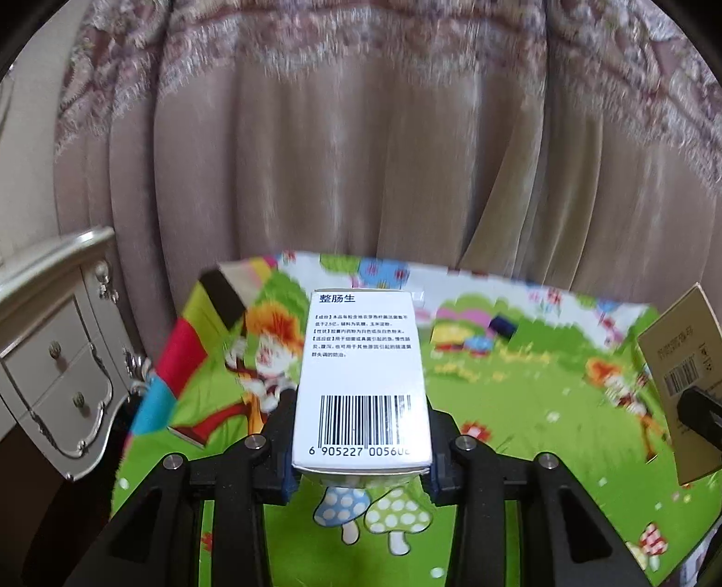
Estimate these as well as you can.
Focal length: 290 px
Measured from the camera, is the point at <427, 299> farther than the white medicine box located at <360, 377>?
Yes.
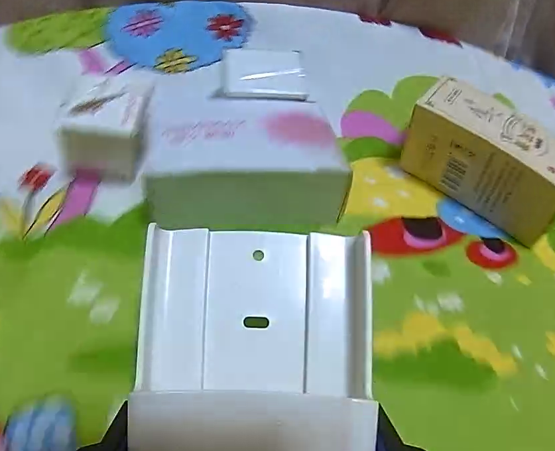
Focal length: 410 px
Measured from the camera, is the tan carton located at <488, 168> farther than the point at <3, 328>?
Yes.
